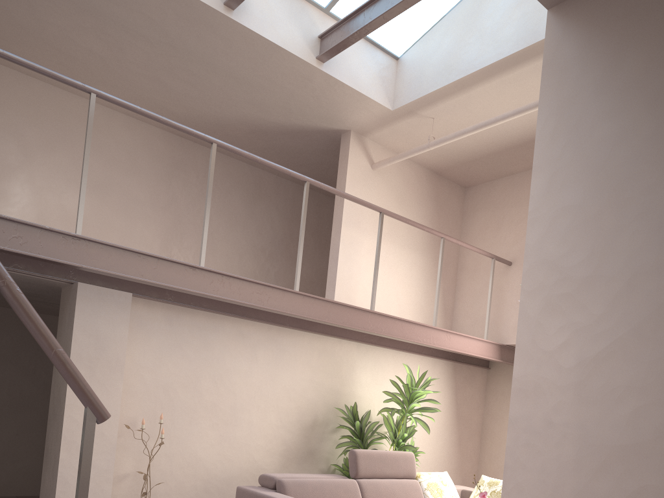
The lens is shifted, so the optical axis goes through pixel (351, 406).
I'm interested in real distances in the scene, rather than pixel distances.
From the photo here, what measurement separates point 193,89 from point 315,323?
256 centimetres

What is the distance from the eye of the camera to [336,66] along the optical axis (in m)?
5.30

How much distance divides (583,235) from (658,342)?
0.29 meters

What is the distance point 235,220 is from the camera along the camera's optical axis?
7.32 metres

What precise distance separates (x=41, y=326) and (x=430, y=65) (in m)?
4.95

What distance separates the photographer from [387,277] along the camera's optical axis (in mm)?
6690

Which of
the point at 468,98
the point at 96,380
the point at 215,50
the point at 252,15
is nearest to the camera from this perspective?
the point at 96,380

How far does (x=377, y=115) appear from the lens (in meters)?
5.89

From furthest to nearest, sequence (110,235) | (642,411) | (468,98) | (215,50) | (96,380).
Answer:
(110,235), (468,98), (215,50), (96,380), (642,411)

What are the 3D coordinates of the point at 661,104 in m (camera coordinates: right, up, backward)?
(0.61, 0.59, -1.15)

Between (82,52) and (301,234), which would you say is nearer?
(301,234)

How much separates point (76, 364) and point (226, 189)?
148 inches

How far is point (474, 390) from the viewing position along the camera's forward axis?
7.67 meters

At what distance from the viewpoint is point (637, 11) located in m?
1.20

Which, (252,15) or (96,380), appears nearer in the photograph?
(96,380)

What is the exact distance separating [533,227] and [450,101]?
4.84 metres

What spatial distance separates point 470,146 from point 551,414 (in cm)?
587

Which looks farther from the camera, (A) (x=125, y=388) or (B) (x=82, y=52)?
(B) (x=82, y=52)

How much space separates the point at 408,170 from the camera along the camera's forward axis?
22.4 feet

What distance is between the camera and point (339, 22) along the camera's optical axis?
493cm

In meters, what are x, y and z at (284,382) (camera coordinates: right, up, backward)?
(-0.66, 0.23, -5.76)

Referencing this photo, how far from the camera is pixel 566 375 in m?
1.26

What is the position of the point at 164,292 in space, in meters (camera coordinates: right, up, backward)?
(-1.57, 0.95, -4.91)
